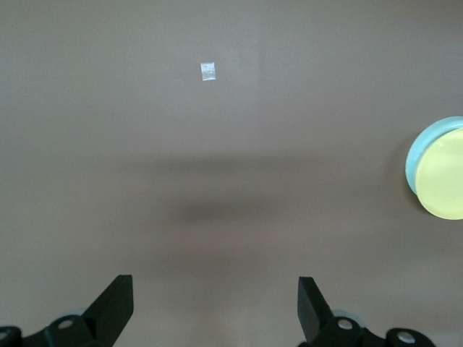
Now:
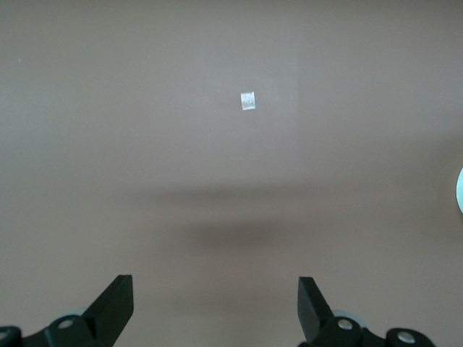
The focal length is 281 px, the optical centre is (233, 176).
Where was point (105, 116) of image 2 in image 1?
[60, 81]
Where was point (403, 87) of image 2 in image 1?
[361, 63]
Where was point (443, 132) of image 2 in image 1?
[396, 110]
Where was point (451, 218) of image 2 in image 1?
[397, 192]
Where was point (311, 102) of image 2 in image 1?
[271, 75]
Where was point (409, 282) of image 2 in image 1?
[357, 250]
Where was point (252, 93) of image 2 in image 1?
[212, 64]
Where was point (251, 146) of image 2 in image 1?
[211, 118]
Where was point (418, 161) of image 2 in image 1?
[371, 138]
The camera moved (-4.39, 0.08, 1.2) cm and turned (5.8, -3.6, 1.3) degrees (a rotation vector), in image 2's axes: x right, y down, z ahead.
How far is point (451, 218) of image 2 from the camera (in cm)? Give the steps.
Match in image 1: (397, 192)
Lens distortion: small
With the camera's turn undone = (397, 192) rotated by (-5.8, 3.6, -1.3) degrees = (424, 218)
Disparity in x = 424 - 451 = -27 px
Pixels from centre = 424 - 233 = 191 px
Depth = (focal length · move right - pixels from centre · move ahead) / disparity = (281 · (-4.39) - 191 · 1.2) / (-27) = (-1233.59 - 229.2) / (-27) = -1462.79 / (-27) = 54.2 cm
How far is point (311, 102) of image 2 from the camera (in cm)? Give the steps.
Match in image 1: (271, 75)
Lens distortion: small
With the camera's turn undone = (271, 75) rotated by (-5.8, 3.6, -1.3) degrees = (286, 104)
Disparity in x = 286 - 311 = -25 px
Pixels from centre = 286 - 233 = 53 px
Depth = (focal length · move right - pixels from centre · move ahead) / disparity = (281 · (-4.39) - 53 · 1.2) / (-25) = (-1233.59 - 63.6) / (-25) = -1297.19 / (-25) = 51.9 cm
